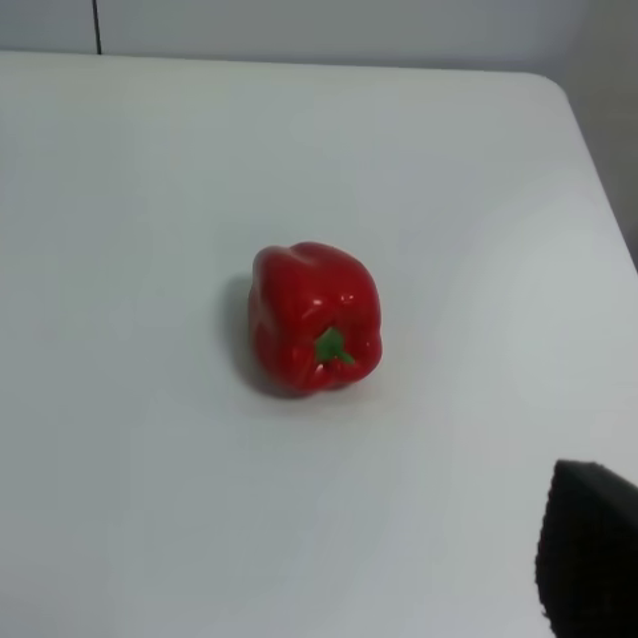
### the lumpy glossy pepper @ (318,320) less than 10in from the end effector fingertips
no

